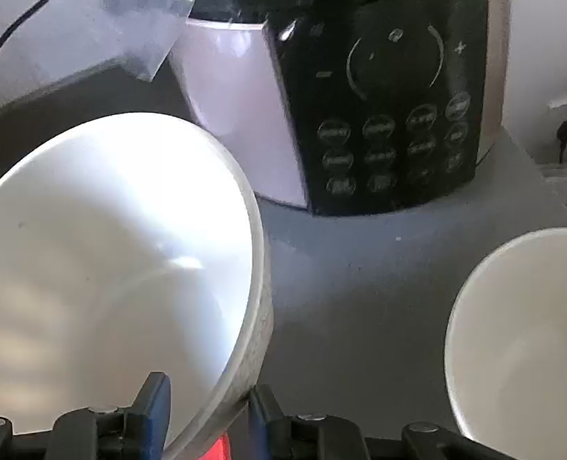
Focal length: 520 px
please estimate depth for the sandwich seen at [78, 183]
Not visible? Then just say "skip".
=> skip
Give a pixel on the black rice cooker, and its distance along the optical axis in inches. Not visible? Then just say "skip".
=> [389, 84], 10.4 inches
